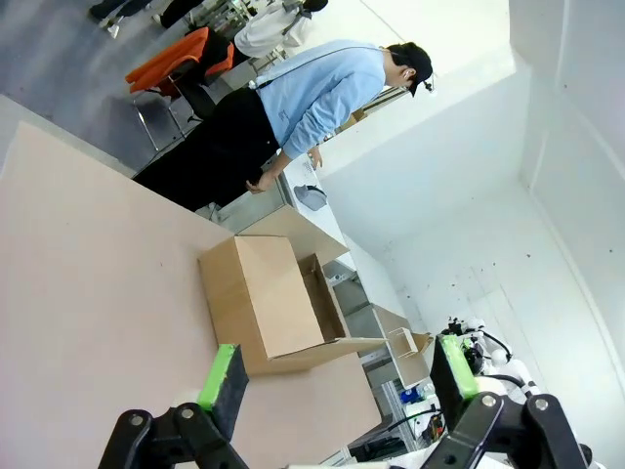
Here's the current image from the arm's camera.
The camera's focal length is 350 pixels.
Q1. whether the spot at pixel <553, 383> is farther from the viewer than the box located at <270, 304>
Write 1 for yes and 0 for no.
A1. 1

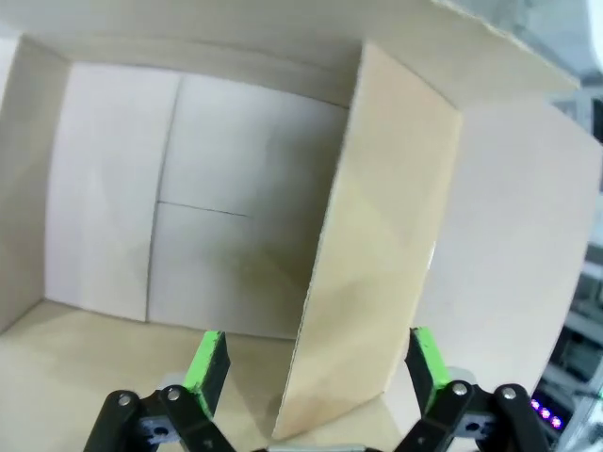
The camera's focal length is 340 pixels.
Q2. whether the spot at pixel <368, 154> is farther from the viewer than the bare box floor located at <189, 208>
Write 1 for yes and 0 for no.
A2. 0

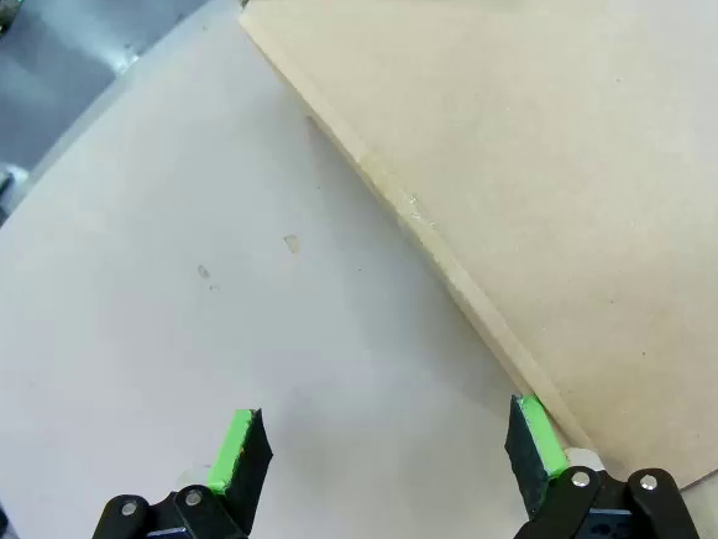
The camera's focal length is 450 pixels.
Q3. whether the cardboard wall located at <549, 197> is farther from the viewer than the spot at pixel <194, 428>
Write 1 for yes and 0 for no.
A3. 0

